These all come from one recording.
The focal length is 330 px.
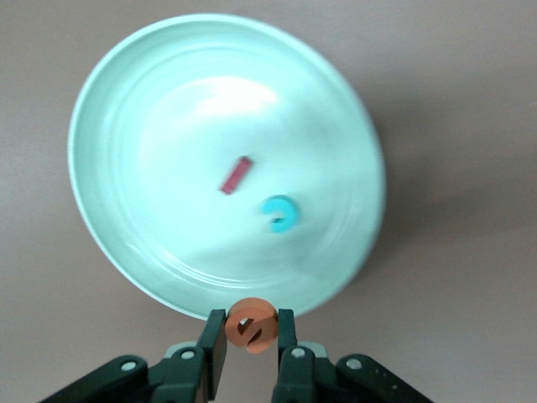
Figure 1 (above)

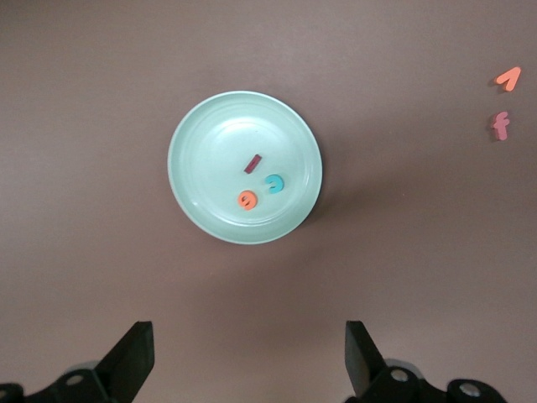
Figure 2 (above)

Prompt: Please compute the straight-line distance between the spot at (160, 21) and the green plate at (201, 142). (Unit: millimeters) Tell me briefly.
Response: 151mm or so.

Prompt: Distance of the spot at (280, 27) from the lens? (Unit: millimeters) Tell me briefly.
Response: 381mm.

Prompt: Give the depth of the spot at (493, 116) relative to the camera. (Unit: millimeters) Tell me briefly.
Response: The spot at (493, 116) sits about 388mm away.

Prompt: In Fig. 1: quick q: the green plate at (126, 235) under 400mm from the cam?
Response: Yep.

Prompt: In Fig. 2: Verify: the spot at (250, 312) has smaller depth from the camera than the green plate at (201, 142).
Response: Nope.

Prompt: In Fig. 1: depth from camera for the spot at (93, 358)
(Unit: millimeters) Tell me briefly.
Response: 308mm, roughly.

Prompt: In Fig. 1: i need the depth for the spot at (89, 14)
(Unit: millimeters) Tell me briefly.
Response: Around 199mm.

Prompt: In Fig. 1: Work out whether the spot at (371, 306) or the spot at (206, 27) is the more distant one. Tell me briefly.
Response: The spot at (371, 306), I'd say.

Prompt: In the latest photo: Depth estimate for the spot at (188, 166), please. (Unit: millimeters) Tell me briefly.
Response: Roughly 428mm from the viewpoint.

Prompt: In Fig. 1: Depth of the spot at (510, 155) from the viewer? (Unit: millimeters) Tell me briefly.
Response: It's about 190mm away.

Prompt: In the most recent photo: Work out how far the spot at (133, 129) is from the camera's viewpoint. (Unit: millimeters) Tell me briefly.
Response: It's roughly 435mm from the lens.

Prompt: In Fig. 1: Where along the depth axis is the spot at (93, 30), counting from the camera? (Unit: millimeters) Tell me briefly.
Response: The spot at (93, 30) sits about 202mm away.

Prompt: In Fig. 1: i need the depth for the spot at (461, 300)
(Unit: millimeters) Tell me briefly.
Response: Somewhere near 228mm.

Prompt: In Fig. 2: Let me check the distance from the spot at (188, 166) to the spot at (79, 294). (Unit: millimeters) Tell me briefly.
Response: I get 297mm.

